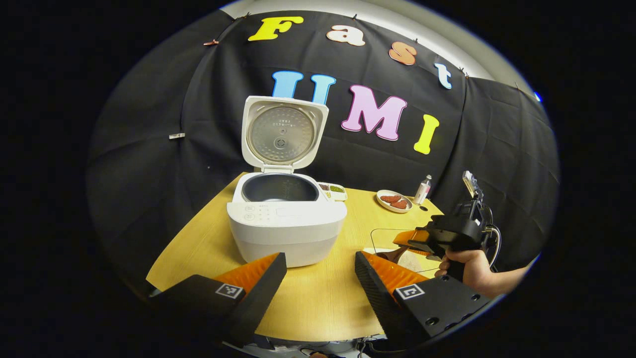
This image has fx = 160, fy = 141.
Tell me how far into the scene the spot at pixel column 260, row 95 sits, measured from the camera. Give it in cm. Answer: About 68.1cm.
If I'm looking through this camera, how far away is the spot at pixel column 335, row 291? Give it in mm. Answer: Around 273mm.
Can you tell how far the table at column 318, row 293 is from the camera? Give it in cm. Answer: Its depth is about 26.3cm.
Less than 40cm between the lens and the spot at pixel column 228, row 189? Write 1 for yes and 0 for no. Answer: 0
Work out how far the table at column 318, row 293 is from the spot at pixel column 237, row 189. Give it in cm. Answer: About 34.1cm.
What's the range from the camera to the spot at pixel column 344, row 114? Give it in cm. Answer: I'd say 75.8cm.
